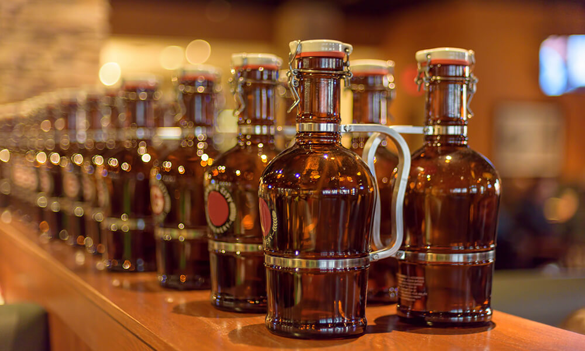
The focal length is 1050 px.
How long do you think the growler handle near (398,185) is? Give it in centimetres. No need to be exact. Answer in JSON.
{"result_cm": 16}

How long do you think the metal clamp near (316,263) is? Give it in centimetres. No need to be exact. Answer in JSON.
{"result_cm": 12}

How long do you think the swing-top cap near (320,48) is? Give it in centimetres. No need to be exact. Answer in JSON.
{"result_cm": 7}

